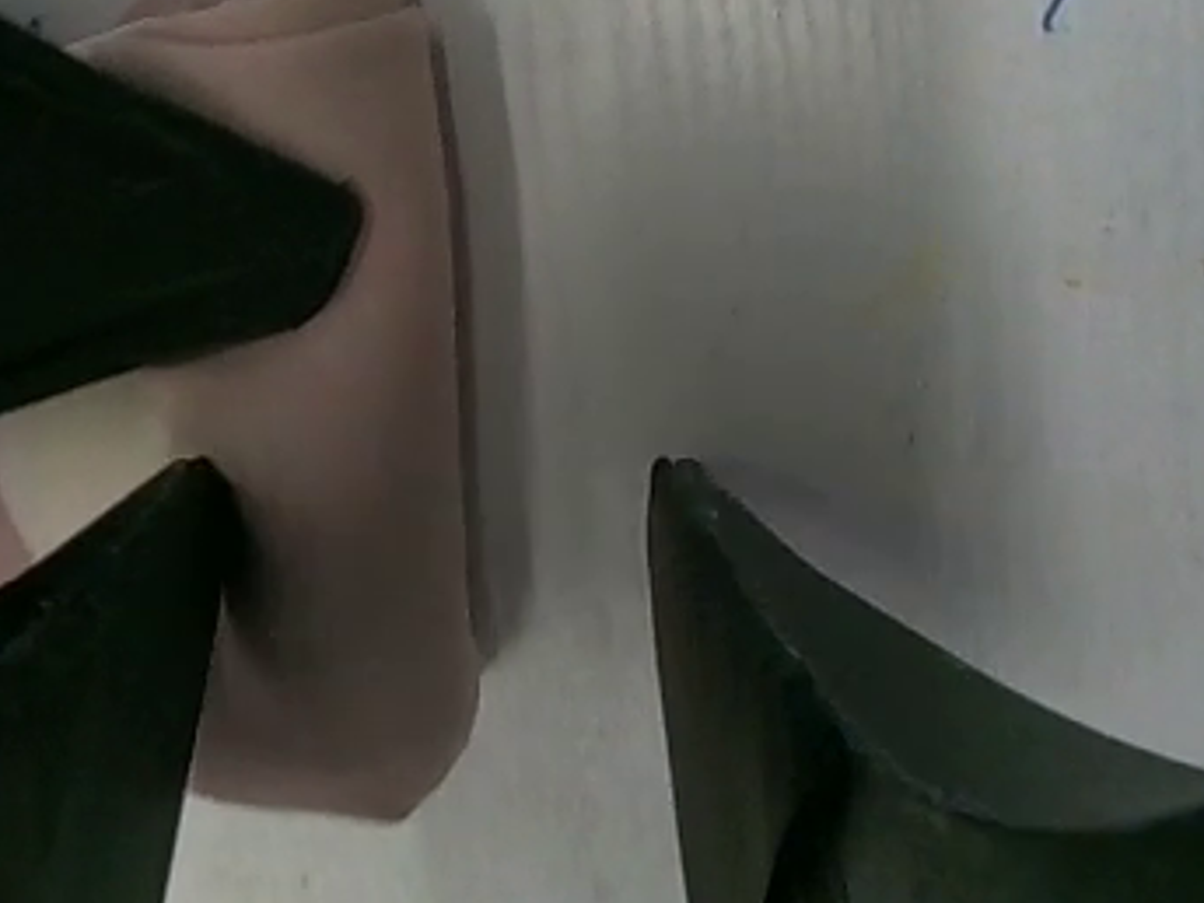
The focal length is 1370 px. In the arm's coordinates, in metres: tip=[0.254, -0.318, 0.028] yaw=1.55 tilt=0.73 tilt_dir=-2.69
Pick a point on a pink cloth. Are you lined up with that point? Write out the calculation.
Pink cloth: at (341, 698)
Spot straight below the gripper: (441, 481)
Error right in the picture ≈ -0.008 m
Error up in the picture ≈ -0.022 m
Picture right, in the arm's axes = (cos(yaw), sin(yaw)) = (cos(1.55), sin(1.55)) = (0.021, 1.000)
Picture up, in the arm's axes = (-sin(yaw), cos(yaw)) = (-1.000, 0.021)
Move = error right × picture right + error up × picture up = -0.008 × (0.021, 1.000) + (-0.022) × (-1.000, 0.021) = (0.022, -0.008) m
New position = tip + move = (0.254, -0.318) + (0.022, -0.008) = (0.276, -0.326) m
Distance to move = √(0.022² + (-0.008)²) = 0.023 m
Lined up (within 0.02 m)? 0.023 ≥ 0.02, so no
